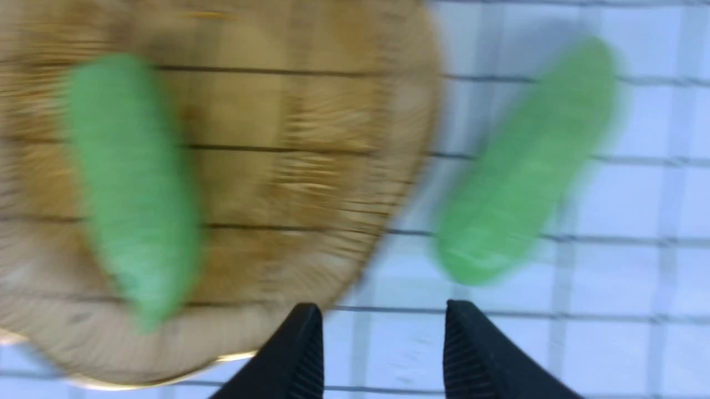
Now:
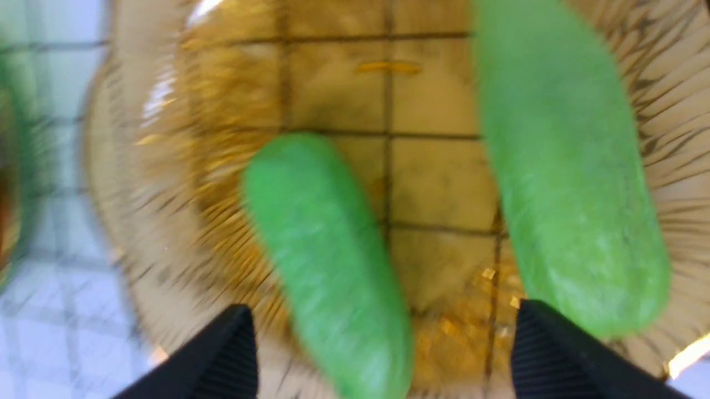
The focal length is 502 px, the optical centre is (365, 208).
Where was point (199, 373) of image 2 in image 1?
on the gripper
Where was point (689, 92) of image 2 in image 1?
[412, 37]
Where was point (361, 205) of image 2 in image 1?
[167, 112]
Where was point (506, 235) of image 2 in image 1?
[295, 150]
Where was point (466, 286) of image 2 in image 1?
[260, 196]
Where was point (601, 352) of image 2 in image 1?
on the gripper
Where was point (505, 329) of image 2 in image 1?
[296, 231]
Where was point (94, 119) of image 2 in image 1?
out of view
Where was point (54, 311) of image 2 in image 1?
out of view
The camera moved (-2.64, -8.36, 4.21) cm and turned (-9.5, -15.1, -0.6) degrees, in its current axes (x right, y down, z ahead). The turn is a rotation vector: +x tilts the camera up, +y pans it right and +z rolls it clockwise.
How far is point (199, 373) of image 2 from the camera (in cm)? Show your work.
Match in image 1: it moves with the camera, so can't triangulate
Depth by eye ~ 8.5 cm
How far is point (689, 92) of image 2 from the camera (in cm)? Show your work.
Match in image 1: (412, 37)
Lens distortion: small
Without the rotation = (412, 37) rotated by (9.5, 15.1, 0.6) degrees = (565, -77)
Disparity in y = -77 - 92 = -169 px
Pixels from centre = -77 - 208 = -285 px
Depth = (focal length * move down - pixels from centre * move ahead) / disparity = (502 * (-8.36) - (-285) * 4.21) / (-169) = (-4196.72 - (-1199.85)) / (-169) = -2996.87 / (-169) = 17.7 cm
